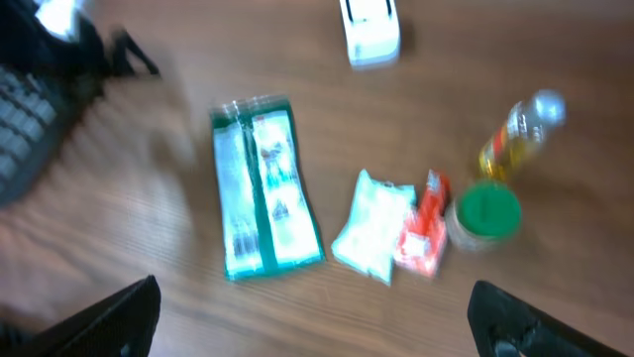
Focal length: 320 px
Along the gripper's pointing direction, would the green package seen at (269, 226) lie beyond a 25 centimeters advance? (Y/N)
Y
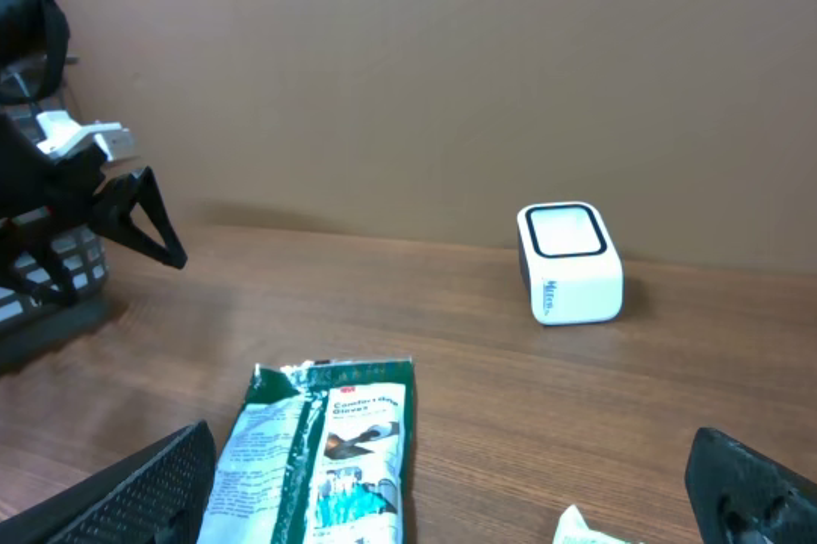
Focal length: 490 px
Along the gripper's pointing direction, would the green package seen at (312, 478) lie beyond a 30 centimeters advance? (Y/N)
N
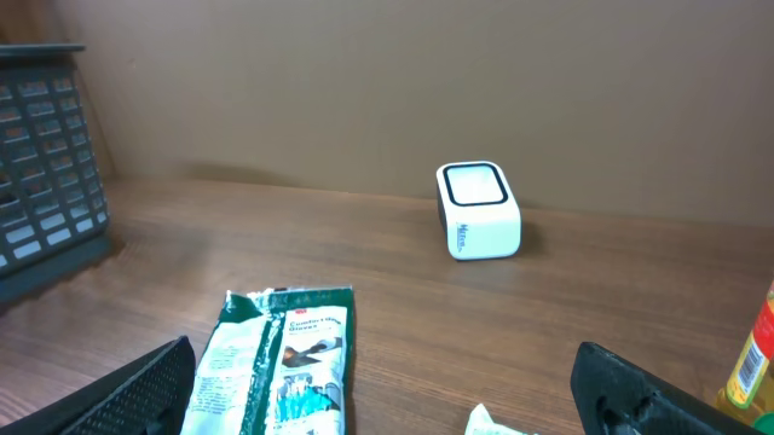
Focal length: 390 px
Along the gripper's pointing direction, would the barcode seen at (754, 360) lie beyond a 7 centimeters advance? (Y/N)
Y
